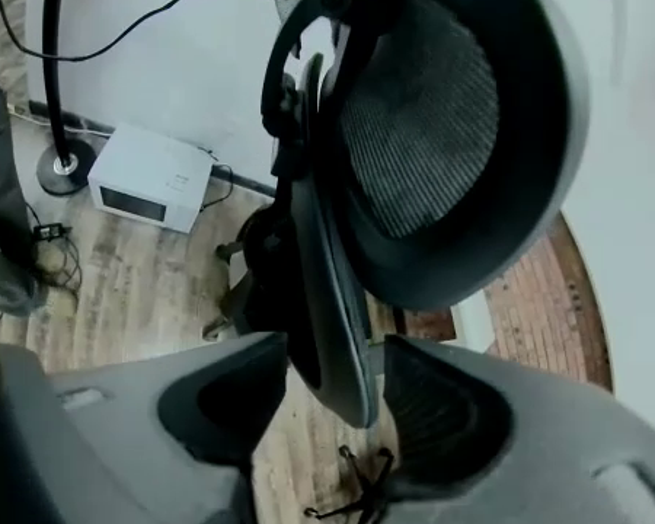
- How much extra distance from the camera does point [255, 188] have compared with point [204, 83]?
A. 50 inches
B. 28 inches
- B
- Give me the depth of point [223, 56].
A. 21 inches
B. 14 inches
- A
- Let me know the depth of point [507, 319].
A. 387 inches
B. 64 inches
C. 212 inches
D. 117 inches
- B
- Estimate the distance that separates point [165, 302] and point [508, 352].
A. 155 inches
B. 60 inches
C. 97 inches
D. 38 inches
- C
